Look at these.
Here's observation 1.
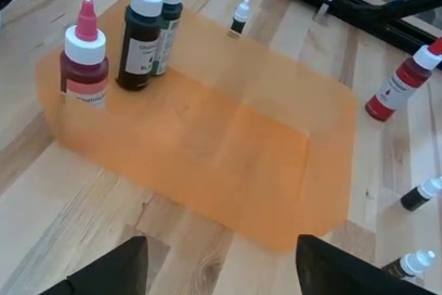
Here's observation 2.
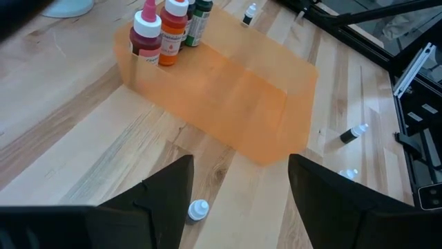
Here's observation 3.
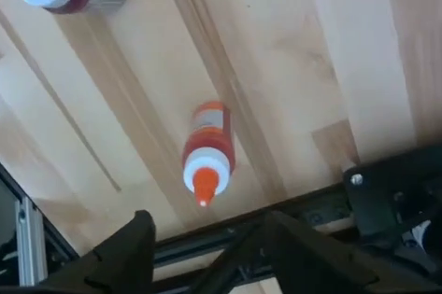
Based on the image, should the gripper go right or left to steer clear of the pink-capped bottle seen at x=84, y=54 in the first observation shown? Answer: right
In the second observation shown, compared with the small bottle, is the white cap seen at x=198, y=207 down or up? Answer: down
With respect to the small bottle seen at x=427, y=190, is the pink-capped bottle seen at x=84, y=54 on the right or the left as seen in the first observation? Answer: left
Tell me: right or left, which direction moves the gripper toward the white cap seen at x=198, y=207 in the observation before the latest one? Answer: left
